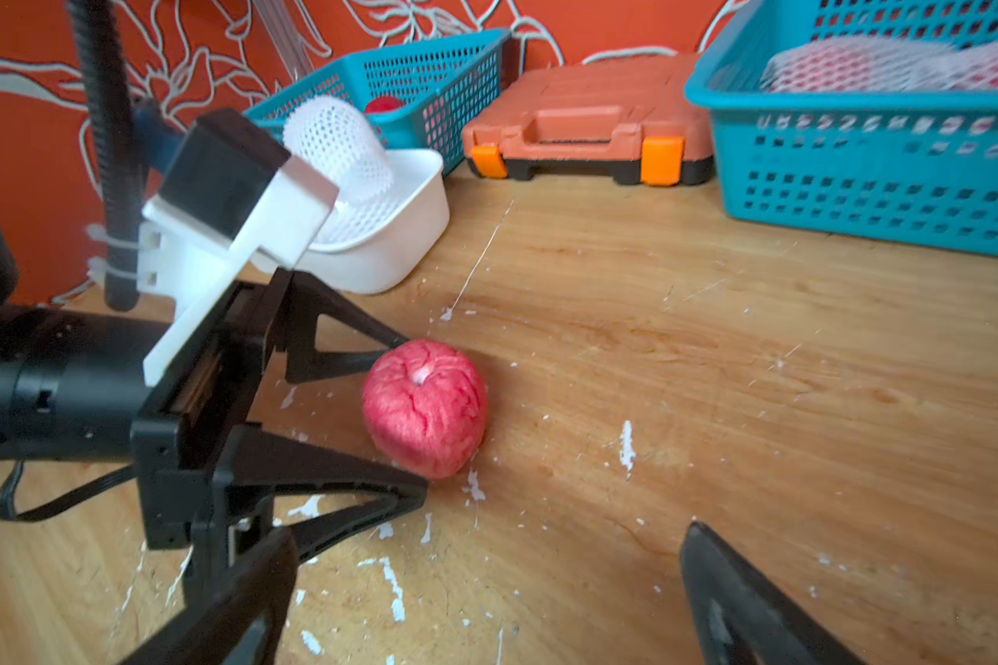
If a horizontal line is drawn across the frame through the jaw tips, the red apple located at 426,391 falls above it.
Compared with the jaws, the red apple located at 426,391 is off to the left.
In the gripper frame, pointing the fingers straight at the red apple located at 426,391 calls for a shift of 3.6 centimetres left and 3.9 centimetres down.
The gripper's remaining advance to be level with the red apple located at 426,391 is 11.1 centimetres.
